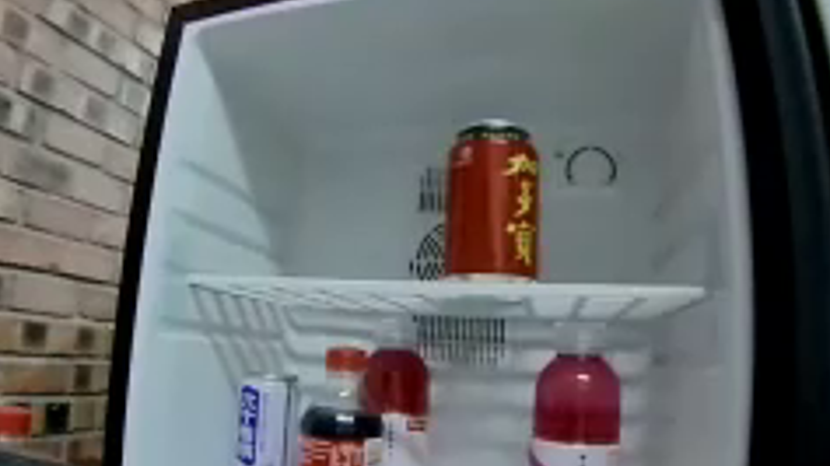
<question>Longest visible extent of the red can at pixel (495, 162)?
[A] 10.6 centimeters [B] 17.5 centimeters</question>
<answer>A</answer>
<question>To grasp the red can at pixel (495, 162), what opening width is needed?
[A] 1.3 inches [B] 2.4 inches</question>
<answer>B</answer>
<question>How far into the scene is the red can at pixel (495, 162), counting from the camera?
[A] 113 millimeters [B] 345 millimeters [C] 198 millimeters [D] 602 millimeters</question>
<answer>B</answer>
